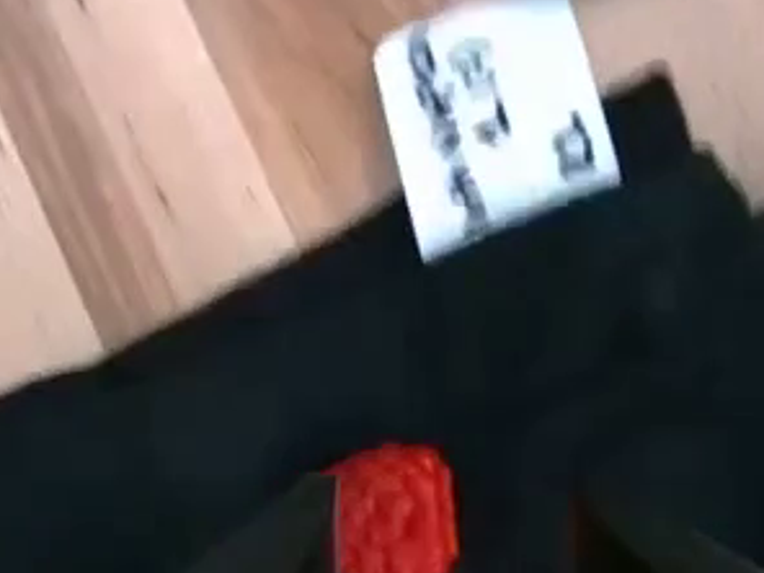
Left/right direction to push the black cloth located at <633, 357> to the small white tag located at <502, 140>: left.
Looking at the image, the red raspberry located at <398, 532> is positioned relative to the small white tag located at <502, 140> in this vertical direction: down.
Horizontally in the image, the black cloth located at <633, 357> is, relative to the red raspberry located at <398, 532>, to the right.
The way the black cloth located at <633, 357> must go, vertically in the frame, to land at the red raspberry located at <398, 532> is down.
